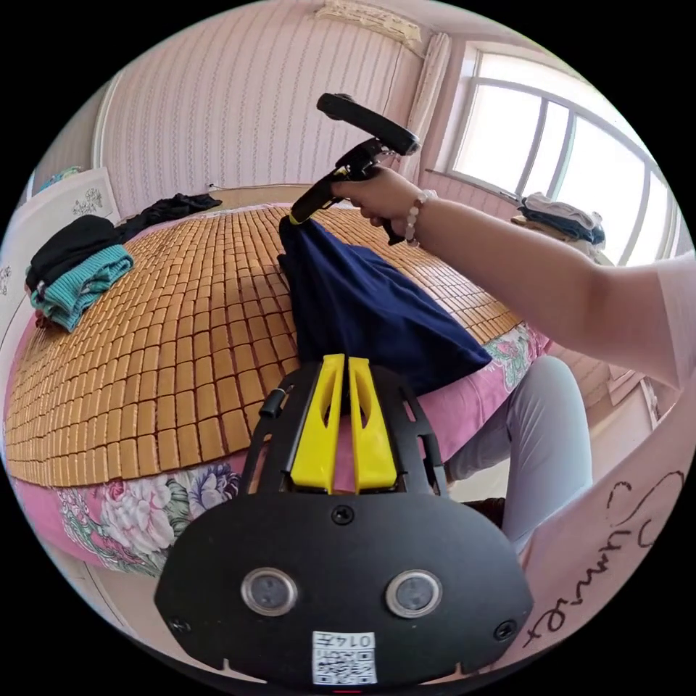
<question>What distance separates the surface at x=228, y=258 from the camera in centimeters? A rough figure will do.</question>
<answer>36cm.</answer>
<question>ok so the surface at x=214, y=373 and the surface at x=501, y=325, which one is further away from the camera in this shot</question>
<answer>The surface at x=501, y=325.</answer>
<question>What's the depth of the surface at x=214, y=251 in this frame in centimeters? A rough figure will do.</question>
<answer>38cm.</answer>
